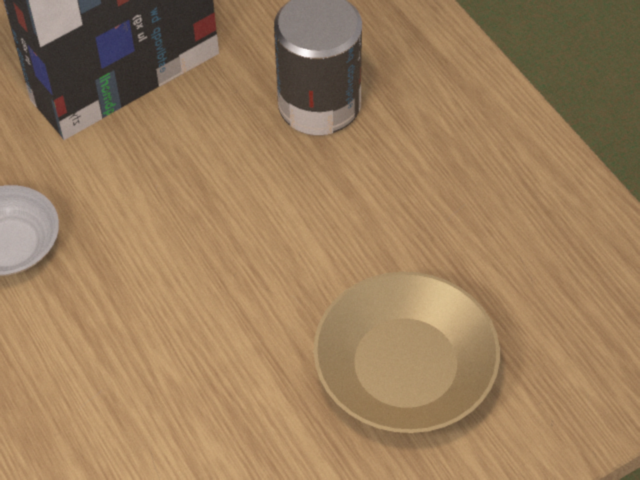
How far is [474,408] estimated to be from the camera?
1097 millimetres

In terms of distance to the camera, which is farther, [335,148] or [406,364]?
[335,148]

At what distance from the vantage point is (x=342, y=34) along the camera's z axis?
1.20 m

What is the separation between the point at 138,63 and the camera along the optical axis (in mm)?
1272

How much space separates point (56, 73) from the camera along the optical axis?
47.78 inches

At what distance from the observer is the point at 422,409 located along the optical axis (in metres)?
1.12

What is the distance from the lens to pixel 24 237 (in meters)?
1.22

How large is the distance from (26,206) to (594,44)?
1.57 m

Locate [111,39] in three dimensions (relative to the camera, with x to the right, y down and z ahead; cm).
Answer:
(-17.7, -17.0, 122.8)

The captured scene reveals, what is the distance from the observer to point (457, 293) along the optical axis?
1.16 metres

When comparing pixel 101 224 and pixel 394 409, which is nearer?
pixel 394 409

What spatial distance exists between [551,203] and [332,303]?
0.724 feet

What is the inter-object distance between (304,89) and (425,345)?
0.24 m

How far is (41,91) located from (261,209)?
0.22 metres

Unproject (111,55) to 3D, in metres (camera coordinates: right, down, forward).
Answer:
(-0.179, -0.158, 1.242)

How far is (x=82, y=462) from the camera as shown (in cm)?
110.2

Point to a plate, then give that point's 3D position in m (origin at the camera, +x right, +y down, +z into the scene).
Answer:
(406, 352), at (0.069, 0.089, 1.149)
